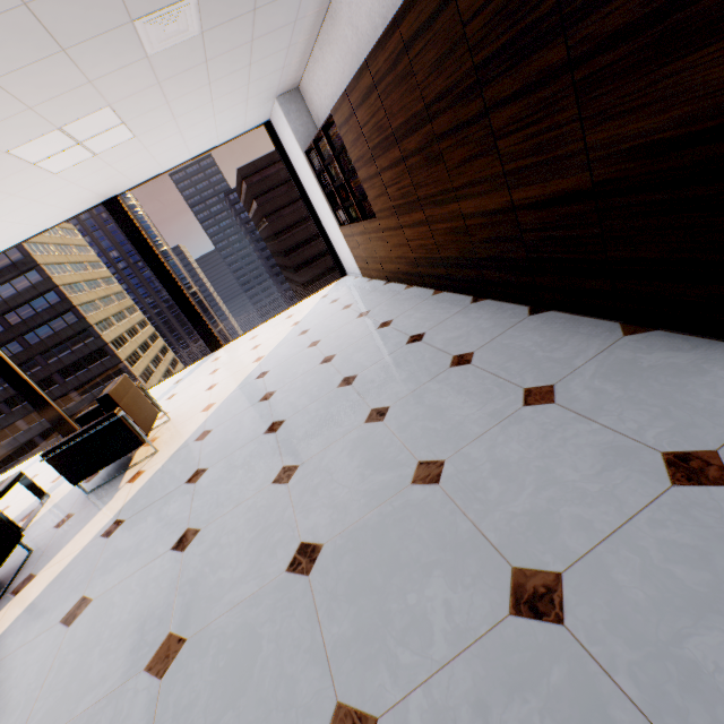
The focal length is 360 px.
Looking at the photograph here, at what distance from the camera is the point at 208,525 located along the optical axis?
7.82ft

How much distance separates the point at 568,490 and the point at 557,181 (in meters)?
1.67

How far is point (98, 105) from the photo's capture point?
3.30 meters

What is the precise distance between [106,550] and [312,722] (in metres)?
2.31

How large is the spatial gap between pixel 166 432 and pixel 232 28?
13.6 feet

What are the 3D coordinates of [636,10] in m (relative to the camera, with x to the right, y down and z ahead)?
(1.03, -1.32, 1.36)

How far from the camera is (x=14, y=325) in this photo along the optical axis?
52938 millimetres

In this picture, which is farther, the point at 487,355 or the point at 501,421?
the point at 487,355

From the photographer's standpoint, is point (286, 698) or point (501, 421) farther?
point (501, 421)

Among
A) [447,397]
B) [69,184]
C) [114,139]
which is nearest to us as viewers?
[447,397]

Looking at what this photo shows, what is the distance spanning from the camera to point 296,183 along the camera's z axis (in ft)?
22.1

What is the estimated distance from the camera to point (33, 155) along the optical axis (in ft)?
11.6

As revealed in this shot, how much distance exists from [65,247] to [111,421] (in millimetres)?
80097

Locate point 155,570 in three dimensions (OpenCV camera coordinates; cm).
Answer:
(-128, 129, 224)

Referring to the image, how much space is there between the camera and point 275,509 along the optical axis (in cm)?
221

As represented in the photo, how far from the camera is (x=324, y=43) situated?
13.8ft

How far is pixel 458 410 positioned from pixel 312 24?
4.42 m

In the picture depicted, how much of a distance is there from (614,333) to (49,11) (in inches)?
151

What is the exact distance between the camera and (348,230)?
581cm

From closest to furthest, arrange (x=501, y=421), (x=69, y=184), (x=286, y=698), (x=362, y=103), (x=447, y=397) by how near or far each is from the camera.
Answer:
(x=286, y=698), (x=501, y=421), (x=447, y=397), (x=362, y=103), (x=69, y=184)

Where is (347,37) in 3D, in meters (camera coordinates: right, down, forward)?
(-0.15, -3.35, 3.75)

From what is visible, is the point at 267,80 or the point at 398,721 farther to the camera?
the point at 267,80

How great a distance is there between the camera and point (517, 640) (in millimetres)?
1135
